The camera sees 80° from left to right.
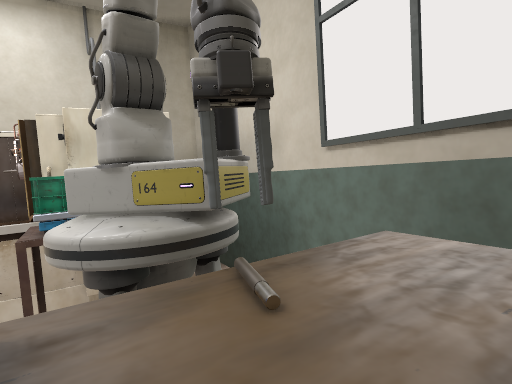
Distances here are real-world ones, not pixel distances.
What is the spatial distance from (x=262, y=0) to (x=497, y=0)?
167.9 centimetres

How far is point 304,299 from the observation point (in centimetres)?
25.0

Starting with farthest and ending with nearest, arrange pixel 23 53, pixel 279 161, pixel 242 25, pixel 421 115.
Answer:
pixel 23 53 → pixel 279 161 → pixel 421 115 → pixel 242 25

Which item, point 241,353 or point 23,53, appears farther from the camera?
point 23,53

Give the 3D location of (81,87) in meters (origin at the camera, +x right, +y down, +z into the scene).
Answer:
(-1.797, -1.076, 3.164)

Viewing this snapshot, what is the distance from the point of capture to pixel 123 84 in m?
0.50

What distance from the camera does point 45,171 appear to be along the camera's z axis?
1.78 meters

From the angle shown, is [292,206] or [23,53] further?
[23,53]

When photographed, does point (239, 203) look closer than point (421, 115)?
No

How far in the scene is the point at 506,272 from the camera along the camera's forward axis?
279 millimetres

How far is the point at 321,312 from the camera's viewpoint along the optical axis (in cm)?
22.5

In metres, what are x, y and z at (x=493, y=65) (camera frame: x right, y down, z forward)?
(0.873, -0.465, 1.129)

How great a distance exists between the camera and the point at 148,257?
432 millimetres

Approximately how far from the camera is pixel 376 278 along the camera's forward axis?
0.936 feet

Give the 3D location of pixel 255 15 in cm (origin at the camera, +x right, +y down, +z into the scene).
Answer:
(-0.1, -18.2, 31.7)

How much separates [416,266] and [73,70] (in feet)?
12.14

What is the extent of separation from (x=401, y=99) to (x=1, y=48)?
3.44m

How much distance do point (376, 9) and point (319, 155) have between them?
2.709 ft

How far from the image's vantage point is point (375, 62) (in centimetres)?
154.8

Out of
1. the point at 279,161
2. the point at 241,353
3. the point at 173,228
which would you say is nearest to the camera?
the point at 241,353

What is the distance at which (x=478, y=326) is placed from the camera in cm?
19.3

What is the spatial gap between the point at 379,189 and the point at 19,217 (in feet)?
8.03

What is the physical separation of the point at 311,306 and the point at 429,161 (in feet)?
4.48
